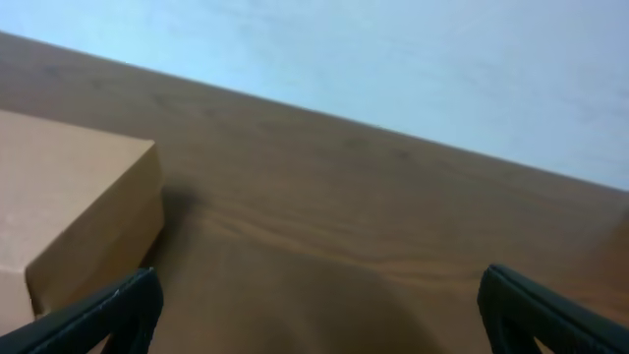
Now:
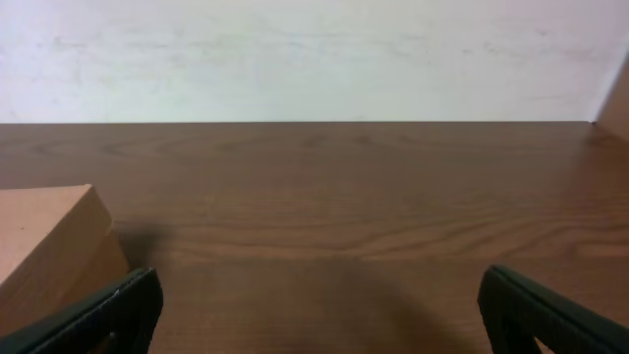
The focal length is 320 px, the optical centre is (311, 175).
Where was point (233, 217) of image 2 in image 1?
[266, 200]
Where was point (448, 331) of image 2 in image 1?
out of view
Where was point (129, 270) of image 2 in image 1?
[163, 226]
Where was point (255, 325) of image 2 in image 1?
[270, 313]
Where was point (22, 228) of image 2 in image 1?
[92, 171]
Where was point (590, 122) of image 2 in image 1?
out of view
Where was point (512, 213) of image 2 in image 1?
[536, 271]
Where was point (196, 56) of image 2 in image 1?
[265, 31]
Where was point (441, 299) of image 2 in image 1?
[449, 337]
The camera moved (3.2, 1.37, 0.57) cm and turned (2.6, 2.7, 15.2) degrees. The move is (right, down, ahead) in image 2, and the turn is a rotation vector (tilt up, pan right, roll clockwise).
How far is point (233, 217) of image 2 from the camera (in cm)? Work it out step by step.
Same point in image 1: (266, 200)
Lens distortion: small
With the camera's turn undone = (266, 200) rotated by (-2.6, -2.7, -15.2) degrees = (261, 228)
Parallax in x = 261 - 233 = 28 px
Pixels from centre = 261 - 311 = -50 px
Depth = (focal length * move right - pixels from centre * move ahead) / parallax = (320 * 3.2 - (-50) * 0.57) / 28 = (1024 - (-28.5)) / 28 = 1052.5 / 28 = 37.6 cm
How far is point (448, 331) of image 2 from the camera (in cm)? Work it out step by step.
Same point in image 1: out of view, so can't triangulate
Depth ≈ 25.3 cm
